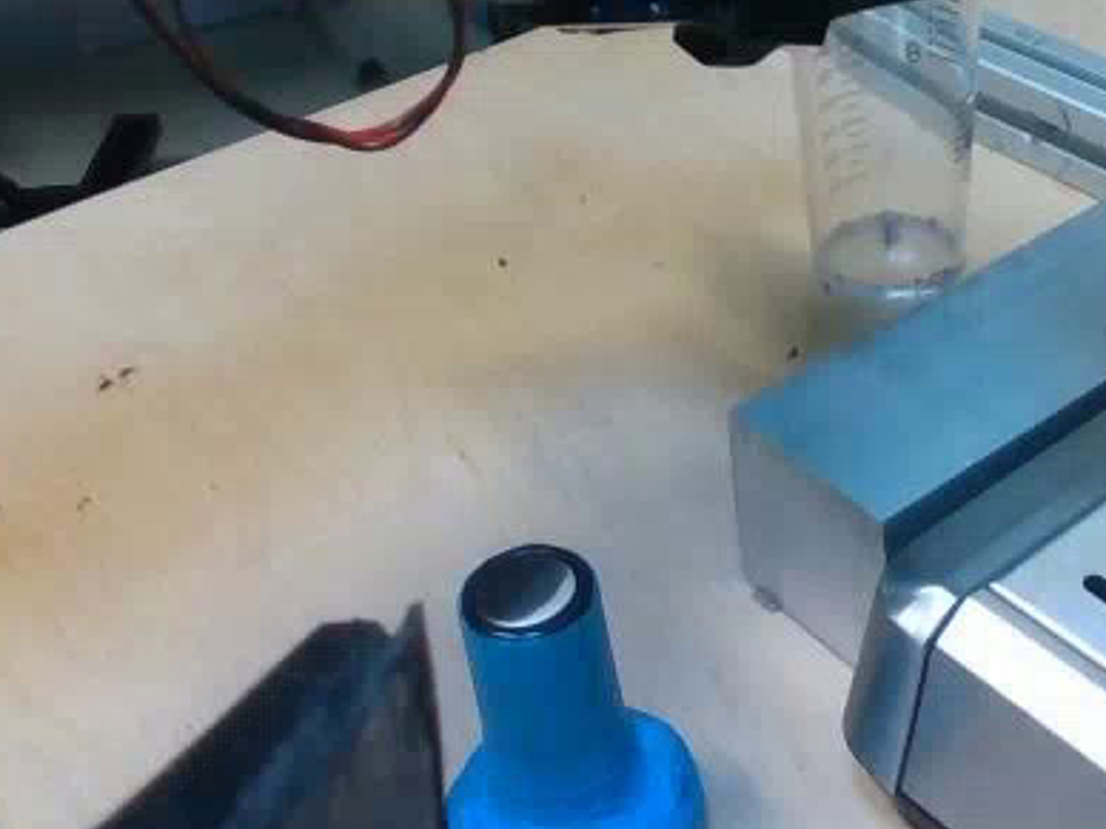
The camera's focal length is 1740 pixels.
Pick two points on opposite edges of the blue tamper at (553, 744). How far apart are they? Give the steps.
True size ≈ 4.3 cm
Endpoints: (474, 744), (685, 744)
Size in pixels = 685 − 474 = 211 px
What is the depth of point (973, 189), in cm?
53.9
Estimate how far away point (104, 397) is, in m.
0.478
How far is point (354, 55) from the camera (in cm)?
219.1
